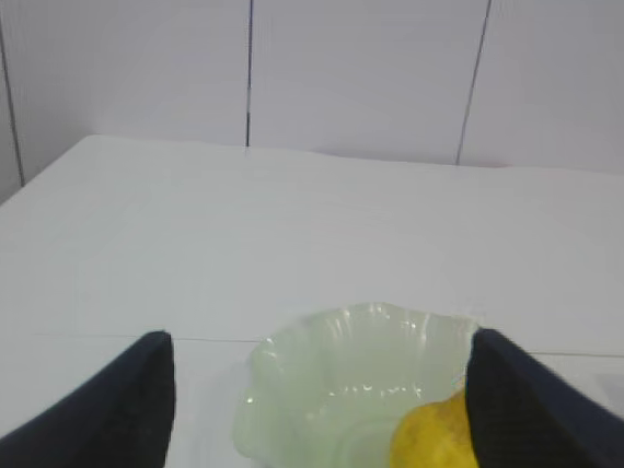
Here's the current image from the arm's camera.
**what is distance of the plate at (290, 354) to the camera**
Approximately 14.3 inches

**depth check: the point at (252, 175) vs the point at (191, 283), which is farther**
The point at (252, 175)

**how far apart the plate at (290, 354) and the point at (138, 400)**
Approximately 10.6 inches

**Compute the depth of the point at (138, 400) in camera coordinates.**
Approximately 3.9 inches

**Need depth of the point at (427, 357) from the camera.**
Approximately 15.8 inches

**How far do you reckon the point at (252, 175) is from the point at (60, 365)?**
Approximately 19.0 inches

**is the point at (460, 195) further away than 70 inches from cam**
No

